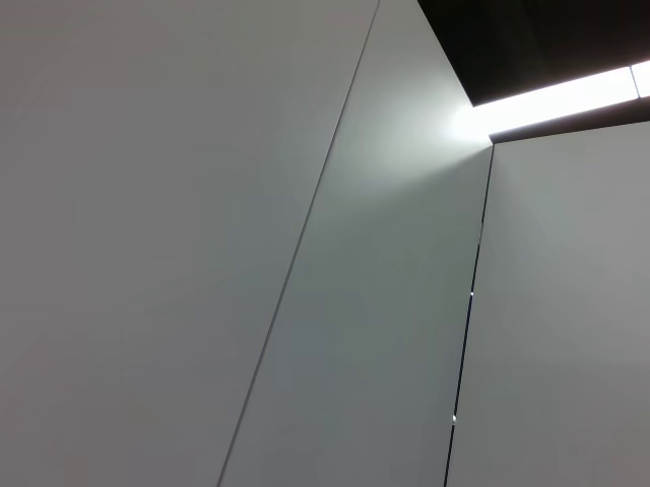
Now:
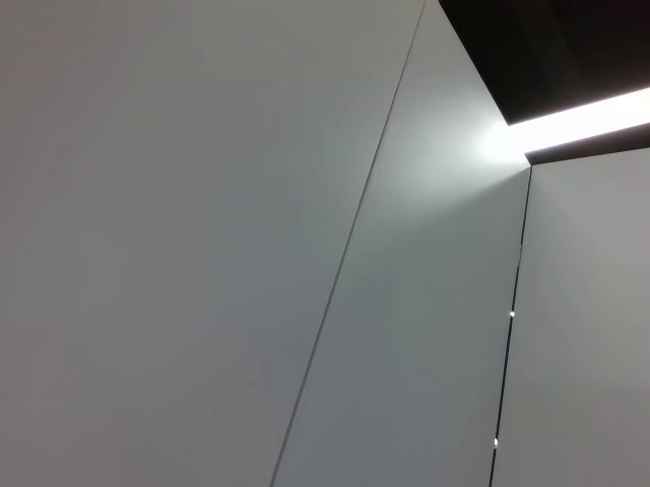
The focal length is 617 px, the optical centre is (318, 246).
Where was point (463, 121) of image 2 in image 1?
[426, 99]
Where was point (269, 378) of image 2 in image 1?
[222, 361]
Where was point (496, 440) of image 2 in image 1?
[454, 417]
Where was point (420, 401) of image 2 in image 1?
[379, 381]
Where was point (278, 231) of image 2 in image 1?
[232, 209]
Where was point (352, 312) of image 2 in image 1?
[310, 293]
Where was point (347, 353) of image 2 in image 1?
[304, 334]
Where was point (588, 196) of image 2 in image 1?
[548, 176]
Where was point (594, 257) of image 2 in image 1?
[553, 237]
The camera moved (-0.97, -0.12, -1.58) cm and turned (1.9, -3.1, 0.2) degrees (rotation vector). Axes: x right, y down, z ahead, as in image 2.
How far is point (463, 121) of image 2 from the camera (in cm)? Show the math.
Match in image 1: (426, 99)
Lens distortion: small
Without the rotation = (426, 99) rotated by (-1.9, 3.1, -0.2) degrees = (459, 119)
Disparity in x = 459 - 463 = -4 px, too small to triangulate
Depth by eye: about 94.4 cm
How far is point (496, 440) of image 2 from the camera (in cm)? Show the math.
Match in image 1: (454, 417)
Lens distortion: small
Without the rotation = (454, 417) rotated by (-1.9, 3.1, -0.2) degrees = (492, 441)
Disparity in x = 492 - 496 = -4 px, too small to triangulate
Depth by eye: about 90.0 cm
